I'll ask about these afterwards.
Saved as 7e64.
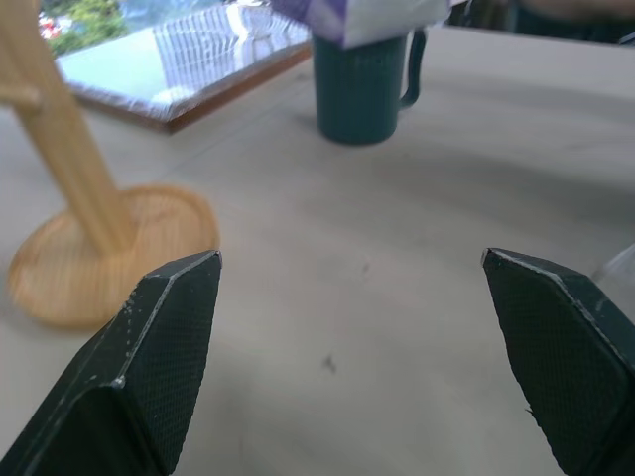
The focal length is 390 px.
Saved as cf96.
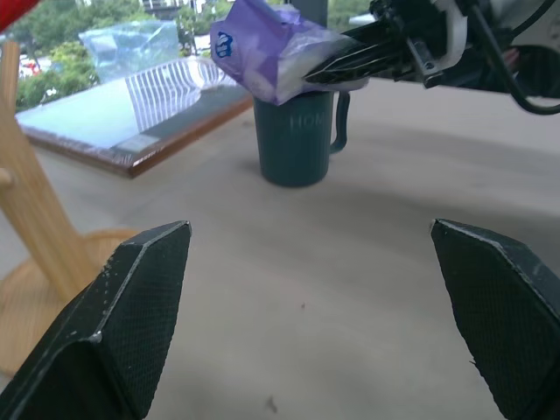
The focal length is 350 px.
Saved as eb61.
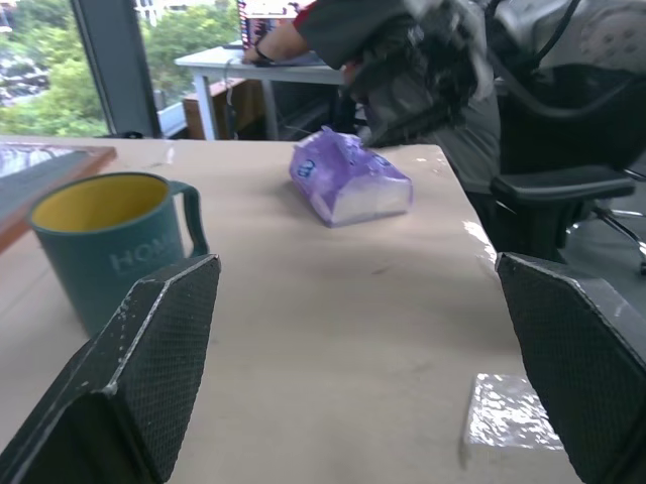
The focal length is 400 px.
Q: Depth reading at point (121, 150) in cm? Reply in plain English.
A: Point (121, 150) lies at roughly 55.2 cm from the camera.
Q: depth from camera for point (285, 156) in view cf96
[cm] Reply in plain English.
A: Looking through the camera, point (285, 156) in view cf96 is about 32.2 cm away.
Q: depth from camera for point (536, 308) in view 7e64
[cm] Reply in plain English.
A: The picture puts point (536, 308) in view 7e64 at a depth of 7.7 cm.
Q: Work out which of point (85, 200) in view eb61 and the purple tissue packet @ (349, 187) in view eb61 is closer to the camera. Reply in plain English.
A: Of point (85, 200) in view eb61 and the purple tissue packet @ (349, 187) in view eb61, the shallower in depth is point (85, 200) in view eb61.
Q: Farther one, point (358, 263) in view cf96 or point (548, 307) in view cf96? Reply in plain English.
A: Between point (358, 263) in view cf96 and point (548, 307) in view cf96, the greater distance from the camera belongs to point (358, 263) in view cf96.
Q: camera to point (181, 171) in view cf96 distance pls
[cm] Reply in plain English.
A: The distance from the camera to point (181, 171) in view cf96 is 38.3 cm.
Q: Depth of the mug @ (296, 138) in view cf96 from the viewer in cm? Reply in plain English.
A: The mug @ (296, 138) in view cf96 appears at a camera distance of 30.8 cm.
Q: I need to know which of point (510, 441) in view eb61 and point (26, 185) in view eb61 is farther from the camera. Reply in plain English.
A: Of point (510, 441) in view eb61 and point (26, 185) in view eb61, the more remote from the camera is point (26, 185) in view eb61.
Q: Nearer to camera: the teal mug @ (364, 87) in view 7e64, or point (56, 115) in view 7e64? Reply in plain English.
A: Depth-wise, of the teal mug @ (364, 87) in view 7e64 and point (56, 115) in view 7e64, the nearer is point (56, 115) in view 7e64.
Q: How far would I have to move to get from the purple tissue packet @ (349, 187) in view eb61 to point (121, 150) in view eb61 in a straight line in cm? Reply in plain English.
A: A string stretched from the purple tissue packet @ (349, 187) in view eb61 to point (121, 150) in view eb61 would measure 36.4 cm.
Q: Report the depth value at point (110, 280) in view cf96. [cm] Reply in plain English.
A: The estimated depth of point (110, 280) in view cf96 from the camera is 6.6 cm.
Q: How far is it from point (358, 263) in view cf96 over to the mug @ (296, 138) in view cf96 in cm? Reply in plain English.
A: As the crow flies, point (358, 263) in view cf96 to the mug @ (296, 138) in view cf96 is 12.4 cm.
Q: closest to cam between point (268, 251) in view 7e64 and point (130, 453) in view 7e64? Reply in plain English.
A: Of point (130, 453) in view 7e64 and point (268, 251) in view 7e64, the one nearer the lens is point (130, 453) in view 7e64.
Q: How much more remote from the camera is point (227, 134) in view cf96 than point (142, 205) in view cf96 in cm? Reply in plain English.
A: Along the optical axis, point (227, 134) in view cf96 is offset behind point (142, 205) in view cf96 by 12.3 cm.
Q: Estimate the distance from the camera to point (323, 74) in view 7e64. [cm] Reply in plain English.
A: The camera sees point (323, 74) in view 7e64 at a depth of 30.4 cm.
